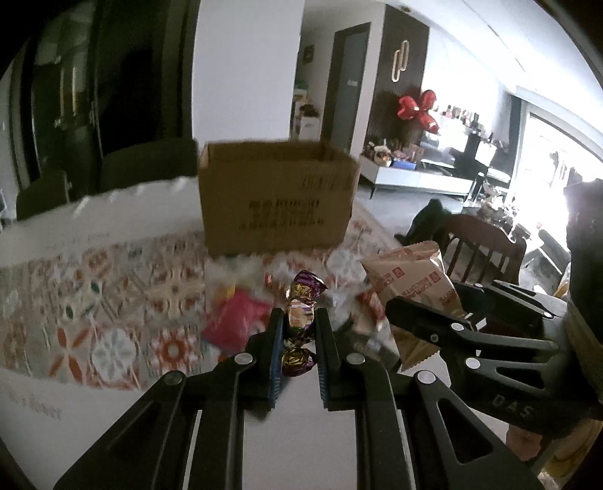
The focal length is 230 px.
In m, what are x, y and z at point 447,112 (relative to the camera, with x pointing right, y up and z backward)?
(1.930, 1.873, -2.115)

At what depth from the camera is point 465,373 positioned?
2.70 inches

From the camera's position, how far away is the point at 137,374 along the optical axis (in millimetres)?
194

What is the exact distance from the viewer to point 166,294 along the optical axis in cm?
29.0

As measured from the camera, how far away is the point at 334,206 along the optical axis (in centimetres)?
34.8

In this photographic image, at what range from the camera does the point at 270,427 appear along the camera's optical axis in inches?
7.17

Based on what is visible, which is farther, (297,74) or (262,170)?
(297,74)

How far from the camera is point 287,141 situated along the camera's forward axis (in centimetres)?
39.8

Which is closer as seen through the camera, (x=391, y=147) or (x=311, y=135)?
(x=391, y=147)

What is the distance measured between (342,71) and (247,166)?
3.377 m

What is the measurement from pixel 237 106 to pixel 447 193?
289.8 cm

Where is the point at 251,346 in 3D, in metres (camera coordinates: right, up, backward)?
(-0.019, -0.037, -0.090)

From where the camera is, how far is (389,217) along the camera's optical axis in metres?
2.118

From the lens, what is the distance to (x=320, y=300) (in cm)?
30.4

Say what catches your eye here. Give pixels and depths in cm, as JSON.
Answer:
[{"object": "open cardboard box", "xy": [277, 201], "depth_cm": 31.9}, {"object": "patterned tablecloth", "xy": [113, 301], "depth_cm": 26.0}, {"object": "pink packet", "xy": [236, 324], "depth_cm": 25.0}]

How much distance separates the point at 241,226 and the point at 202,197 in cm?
7.3

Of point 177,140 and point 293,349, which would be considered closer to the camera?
point 293,349

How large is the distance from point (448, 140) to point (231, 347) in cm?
354.5
